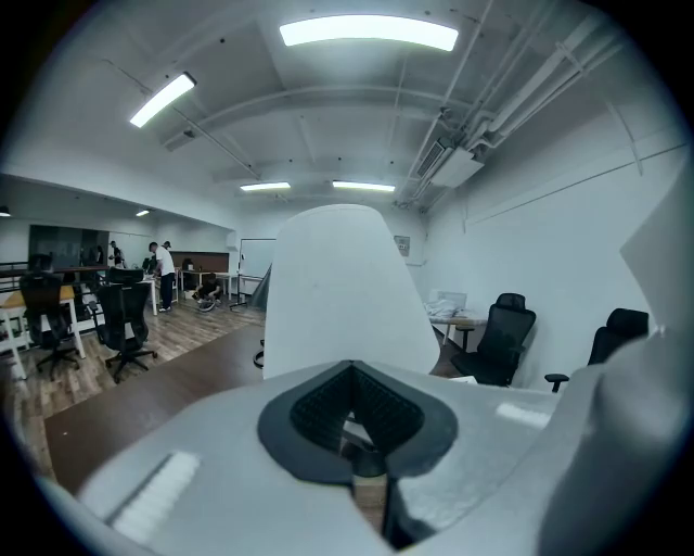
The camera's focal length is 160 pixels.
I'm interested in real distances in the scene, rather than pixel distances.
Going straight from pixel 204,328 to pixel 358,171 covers 4.2 m.
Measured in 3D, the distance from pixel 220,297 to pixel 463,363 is 5.3 m.
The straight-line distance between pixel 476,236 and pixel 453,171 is 1.1 m.
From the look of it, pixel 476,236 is 2.2 m from the camera.
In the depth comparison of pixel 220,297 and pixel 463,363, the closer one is pixel 463,363.
